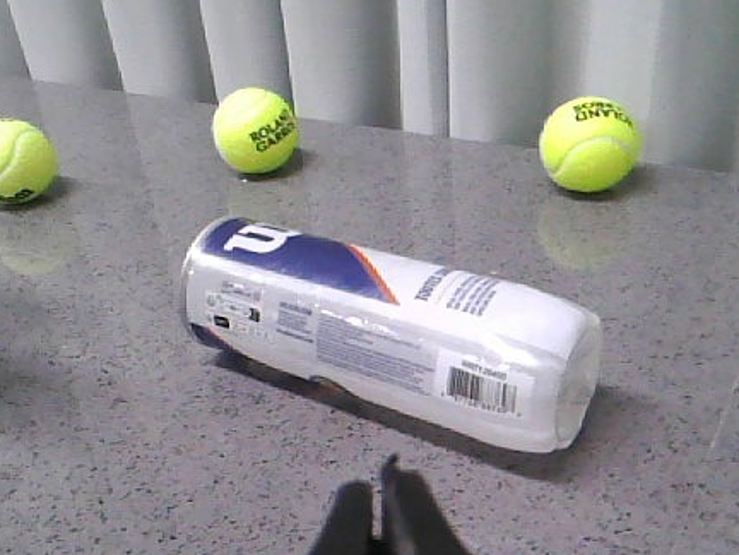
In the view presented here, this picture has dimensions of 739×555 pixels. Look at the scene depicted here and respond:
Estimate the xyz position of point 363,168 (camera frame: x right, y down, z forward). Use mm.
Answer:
(-5, -89, 697)

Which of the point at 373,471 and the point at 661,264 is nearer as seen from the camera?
the point at 373,471

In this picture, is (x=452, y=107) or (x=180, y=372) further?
(x=452, y=107)

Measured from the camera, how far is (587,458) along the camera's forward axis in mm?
386

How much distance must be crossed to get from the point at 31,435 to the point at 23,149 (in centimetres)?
30.4

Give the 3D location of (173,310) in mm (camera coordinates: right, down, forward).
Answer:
(-122, 21, 525)

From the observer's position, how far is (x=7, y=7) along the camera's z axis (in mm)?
986

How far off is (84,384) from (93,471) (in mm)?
74

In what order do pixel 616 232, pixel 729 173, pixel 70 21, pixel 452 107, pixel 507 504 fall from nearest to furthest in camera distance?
pixel 507 504, pixel 616 232, pixel 729 173, pixel 452 107, pixel 70 21

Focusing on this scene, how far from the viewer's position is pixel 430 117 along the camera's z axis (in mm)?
746

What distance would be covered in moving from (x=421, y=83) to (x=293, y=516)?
1.521 feet

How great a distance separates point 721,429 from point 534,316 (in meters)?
0.12

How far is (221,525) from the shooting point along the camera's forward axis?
0.36 meters

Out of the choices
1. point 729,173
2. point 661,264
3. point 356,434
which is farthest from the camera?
point 729,173

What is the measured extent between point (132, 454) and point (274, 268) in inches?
4.51

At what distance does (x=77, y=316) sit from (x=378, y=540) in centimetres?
47.0

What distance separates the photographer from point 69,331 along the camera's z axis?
1.676ft

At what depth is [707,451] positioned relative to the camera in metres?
0.38

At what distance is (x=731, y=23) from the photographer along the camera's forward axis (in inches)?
24.14

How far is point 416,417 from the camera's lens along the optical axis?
1.275ft

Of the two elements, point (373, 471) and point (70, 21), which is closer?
point (373, 471)

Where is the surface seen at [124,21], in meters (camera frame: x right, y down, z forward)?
(-0.253, -0.263, 0.884)

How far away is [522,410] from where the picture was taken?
0.35 m
